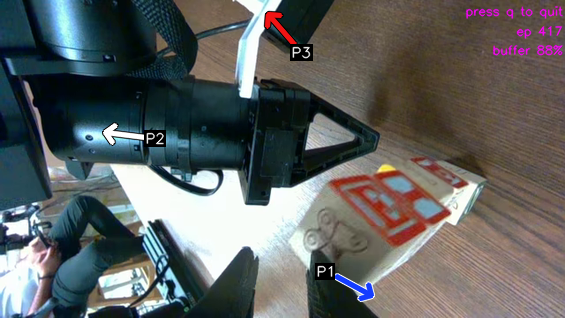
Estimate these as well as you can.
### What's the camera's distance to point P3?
about 15.1 cm

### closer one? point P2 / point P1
point P2

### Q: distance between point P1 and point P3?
about 23.6 cm

